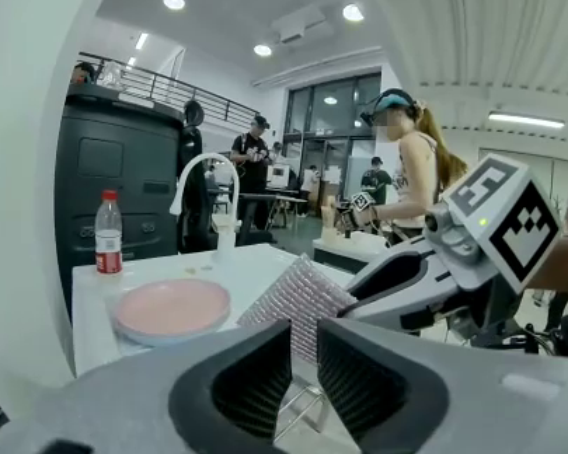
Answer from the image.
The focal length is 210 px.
What's the distance to the scrubber seen at <300, 300> from the camera position?
0.17 m.

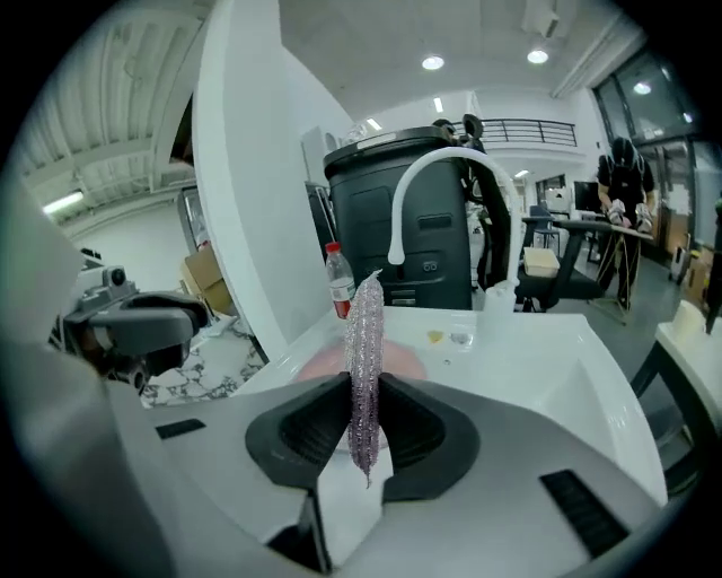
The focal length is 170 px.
What's the distance to the silvery scrubber seen at <363, 327> from the camera position?
0.11 m.

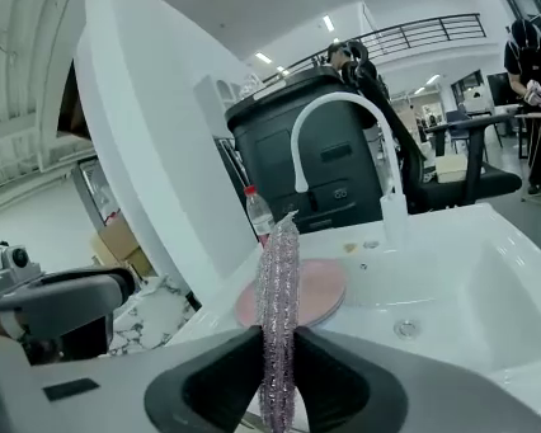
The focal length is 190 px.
What's the distance to the spot at pixel <342, 362> from the camera position?
0.06 m.

